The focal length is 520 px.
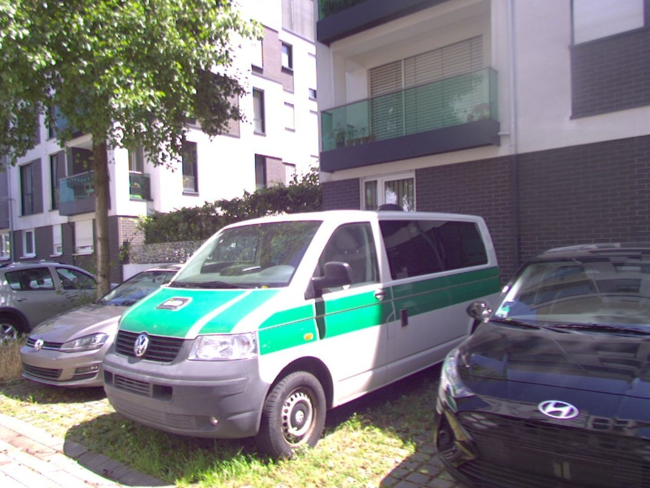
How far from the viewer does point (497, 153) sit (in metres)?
9.87

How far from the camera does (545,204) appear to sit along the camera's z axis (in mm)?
9730

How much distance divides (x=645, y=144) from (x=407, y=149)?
387 centimetres

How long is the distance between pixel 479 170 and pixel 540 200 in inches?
47.4

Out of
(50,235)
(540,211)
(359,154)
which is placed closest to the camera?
(540,211)

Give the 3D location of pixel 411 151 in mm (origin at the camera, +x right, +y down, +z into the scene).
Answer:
(1681, -1761, 10475)

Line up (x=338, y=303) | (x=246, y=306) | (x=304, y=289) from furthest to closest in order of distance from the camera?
(x=338, y=303) → (x=304, y=289) → (x=246, y=306)

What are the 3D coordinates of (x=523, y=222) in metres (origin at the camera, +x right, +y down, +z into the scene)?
(3.56, -0.35, 9.67)

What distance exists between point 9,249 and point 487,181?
77.1ft

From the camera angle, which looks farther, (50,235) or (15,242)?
(15,242)

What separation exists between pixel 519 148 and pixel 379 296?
6.11m

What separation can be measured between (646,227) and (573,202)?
1221mm

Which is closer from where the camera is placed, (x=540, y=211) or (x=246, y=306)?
(x=246, y=306)

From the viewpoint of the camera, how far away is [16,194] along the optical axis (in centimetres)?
2284

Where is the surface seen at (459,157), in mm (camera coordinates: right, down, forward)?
(2574, -1609, 10301)

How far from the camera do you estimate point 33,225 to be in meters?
21.8

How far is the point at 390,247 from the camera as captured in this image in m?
5.00

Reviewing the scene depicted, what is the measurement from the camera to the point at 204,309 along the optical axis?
3.73 metres

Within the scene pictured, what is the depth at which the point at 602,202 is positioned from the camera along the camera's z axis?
9.09 metres

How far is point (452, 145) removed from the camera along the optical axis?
9.99m

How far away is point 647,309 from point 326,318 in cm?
245

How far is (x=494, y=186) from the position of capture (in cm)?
995
